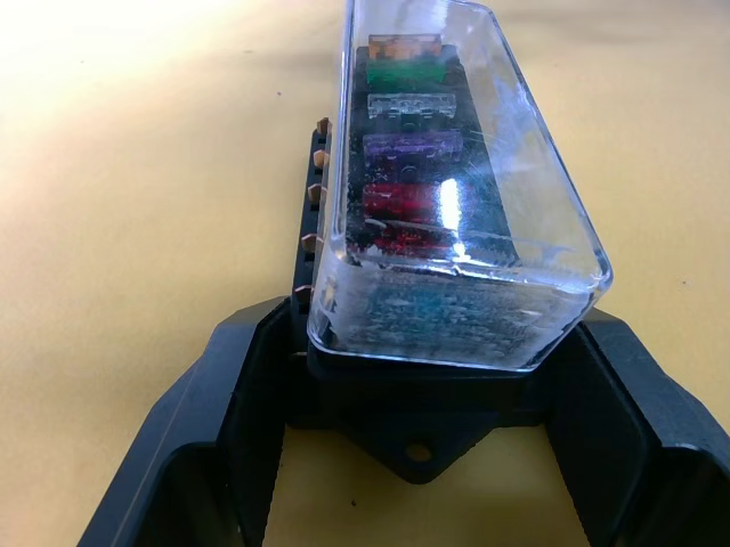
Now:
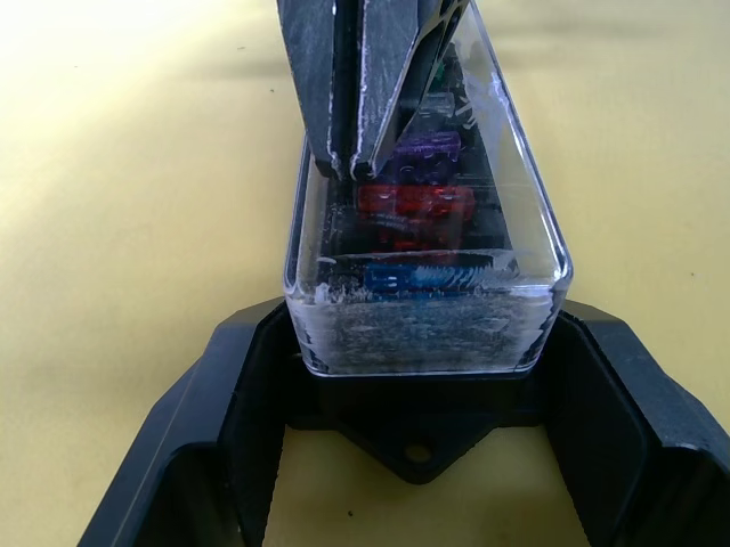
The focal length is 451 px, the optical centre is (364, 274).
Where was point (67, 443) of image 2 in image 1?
[66, 438]
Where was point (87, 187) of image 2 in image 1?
[91, 184]
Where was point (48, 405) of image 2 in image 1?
[47, 399]
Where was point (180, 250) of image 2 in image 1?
[183, 248]
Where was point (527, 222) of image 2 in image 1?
moved
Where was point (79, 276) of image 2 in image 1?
[81, 272]
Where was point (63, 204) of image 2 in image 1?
[67, 200]
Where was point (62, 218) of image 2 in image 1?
[65, 214]
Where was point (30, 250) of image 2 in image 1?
[32, 244]
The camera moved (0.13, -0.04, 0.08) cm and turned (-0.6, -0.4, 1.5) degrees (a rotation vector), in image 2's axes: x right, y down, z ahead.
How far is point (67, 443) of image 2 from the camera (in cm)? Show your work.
In image 1: (66, 438)
Lens distortion: small
Corrected for the turn = (66, 438) rotated by (0.6, 0.4, -1.5) degrees = (76, 440)
Parallax in x = 76 - 67 = 9 px, too small to triangulate
Depth: about 9.5 cm
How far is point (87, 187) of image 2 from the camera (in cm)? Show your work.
In image 1: (91, 184)
Lens distortion: small
Corrected for the turn = (91, 184) rotated by (0.6, 0.4, -1.5) degrees = (92, 187)
Parallax in x = 92 - 87 = 5 px, too small to triangulate
Depth: about 15.4 cm
